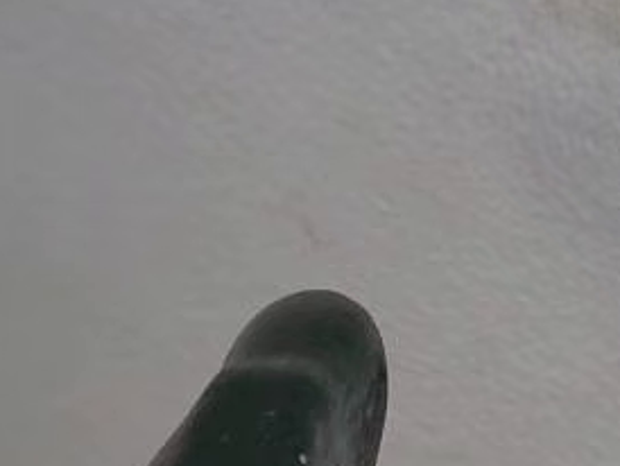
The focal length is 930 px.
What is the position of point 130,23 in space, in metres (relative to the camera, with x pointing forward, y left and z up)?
(0.274, 0.049, 0.058)

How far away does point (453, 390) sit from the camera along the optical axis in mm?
269

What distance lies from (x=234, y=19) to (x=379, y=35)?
0.139 feet

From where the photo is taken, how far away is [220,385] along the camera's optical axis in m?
0.08

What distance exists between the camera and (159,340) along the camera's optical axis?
1.046 ft

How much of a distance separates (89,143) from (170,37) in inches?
1.93

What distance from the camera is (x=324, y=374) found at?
0.267 ft

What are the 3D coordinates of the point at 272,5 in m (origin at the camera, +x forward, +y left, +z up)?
(0.249, 0.009, 0.059)

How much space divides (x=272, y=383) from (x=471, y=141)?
0.556 feet

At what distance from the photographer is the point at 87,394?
34.7 centimetres

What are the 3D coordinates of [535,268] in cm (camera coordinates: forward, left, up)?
(24.1, -6.0, -1.0)

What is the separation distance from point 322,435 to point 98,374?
0.28 m

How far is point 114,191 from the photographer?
0.30 metres

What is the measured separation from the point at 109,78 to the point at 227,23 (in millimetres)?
45

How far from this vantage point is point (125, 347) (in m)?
0.33

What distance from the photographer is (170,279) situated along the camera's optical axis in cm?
30.5

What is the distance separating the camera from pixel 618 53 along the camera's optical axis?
0.686 feet

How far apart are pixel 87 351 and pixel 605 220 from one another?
7.57 inches
